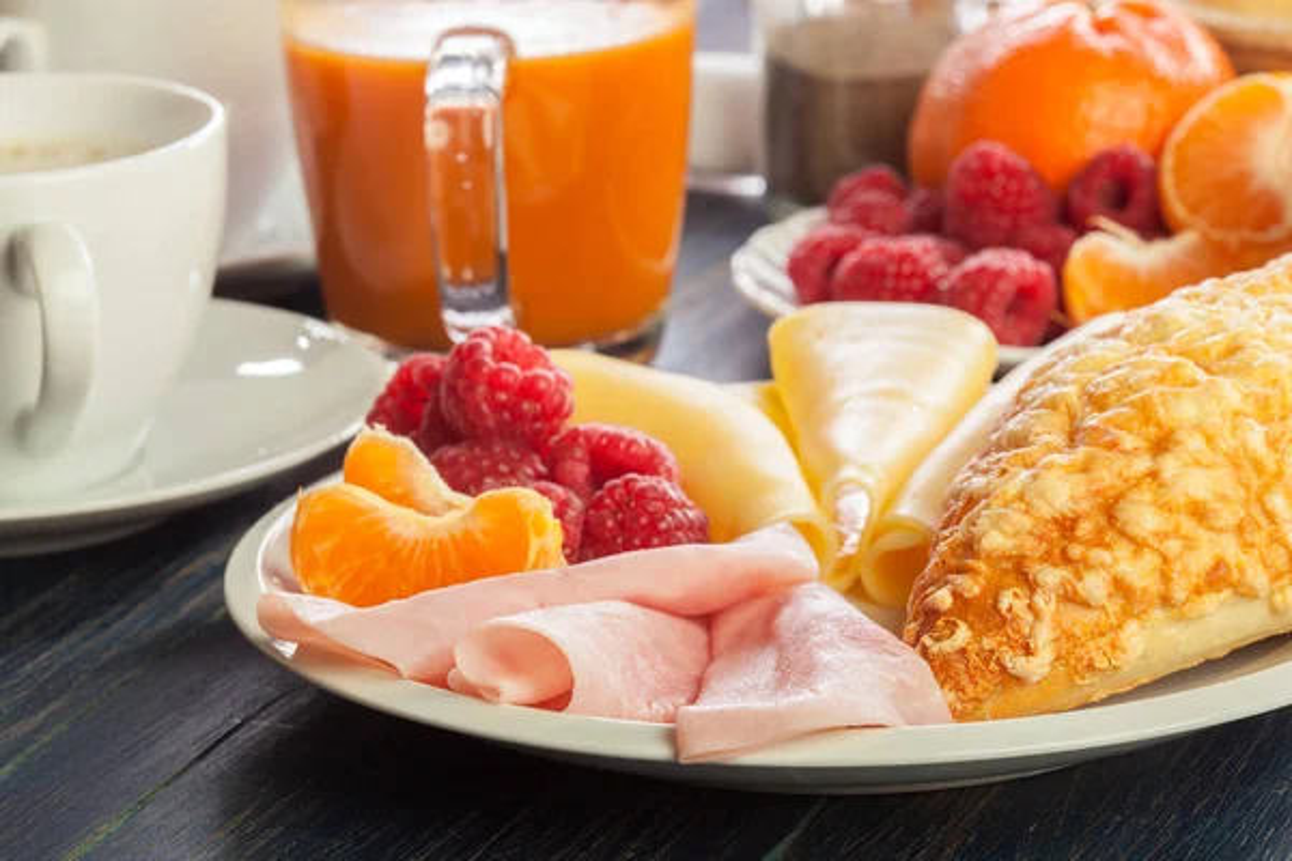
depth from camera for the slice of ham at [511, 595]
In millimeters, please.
Maybe 448 millimeters.
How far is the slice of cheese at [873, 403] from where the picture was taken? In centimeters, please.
I'd estimate 54.1 centimeters.
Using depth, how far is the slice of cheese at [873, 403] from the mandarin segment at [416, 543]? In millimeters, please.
Around 113 millimeters.
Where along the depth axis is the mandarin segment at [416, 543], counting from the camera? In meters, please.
The mandarin segment at [416, 543] sits about 0.466 meters away.
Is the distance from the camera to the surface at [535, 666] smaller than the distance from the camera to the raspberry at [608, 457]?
Yes.
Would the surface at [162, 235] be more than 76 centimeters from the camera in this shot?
No.
